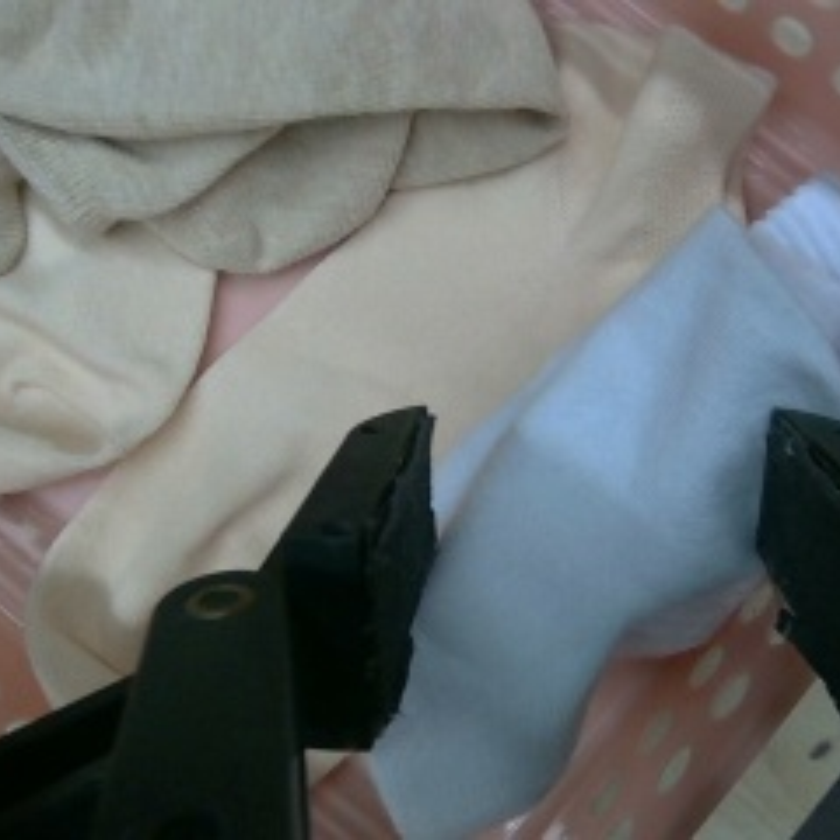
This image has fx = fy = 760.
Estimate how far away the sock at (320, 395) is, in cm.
14.6
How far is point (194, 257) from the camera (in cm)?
15.8
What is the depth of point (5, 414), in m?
0.158
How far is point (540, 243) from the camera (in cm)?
16.0
